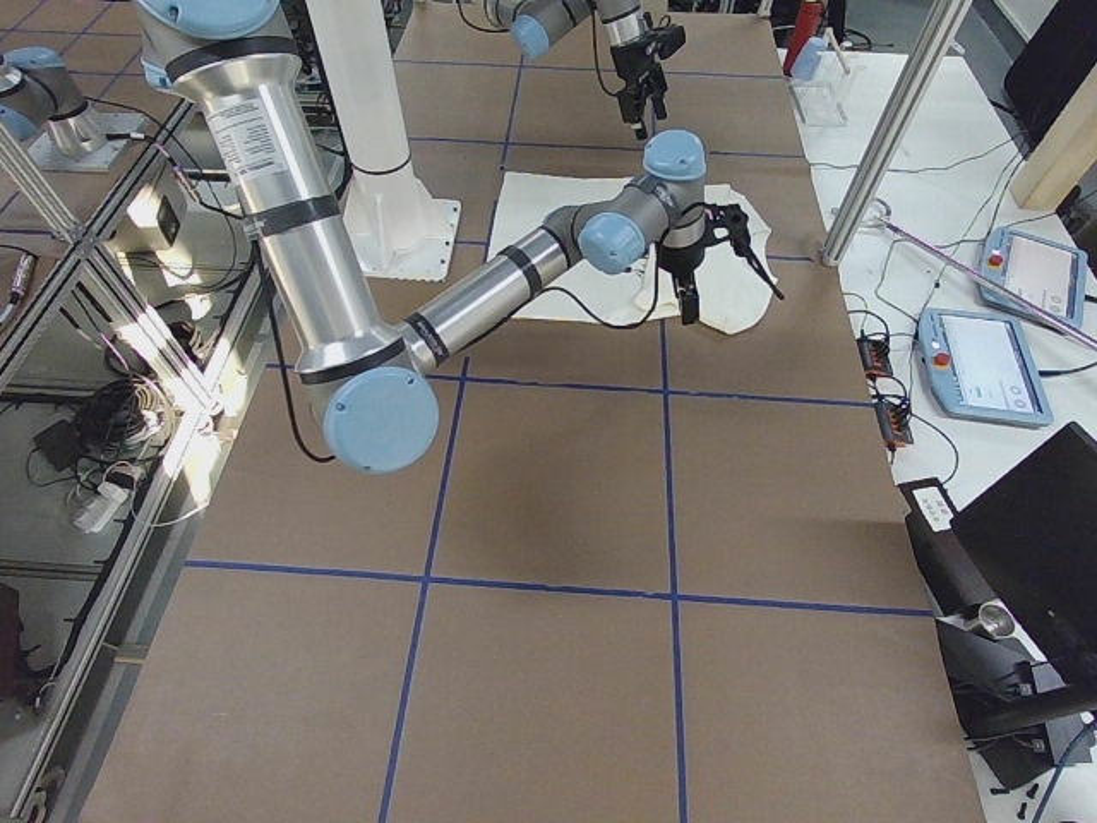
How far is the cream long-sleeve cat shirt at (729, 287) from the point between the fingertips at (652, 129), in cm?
37.3
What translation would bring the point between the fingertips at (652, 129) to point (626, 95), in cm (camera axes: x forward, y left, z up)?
-9.4, 6.3, 2.3
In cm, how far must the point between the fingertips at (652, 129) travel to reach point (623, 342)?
42.9
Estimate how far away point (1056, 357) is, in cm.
142.6
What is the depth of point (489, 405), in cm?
121.9
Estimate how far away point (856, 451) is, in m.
1.159
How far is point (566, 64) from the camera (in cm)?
196.0
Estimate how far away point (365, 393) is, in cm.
62.8
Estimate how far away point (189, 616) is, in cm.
98.6
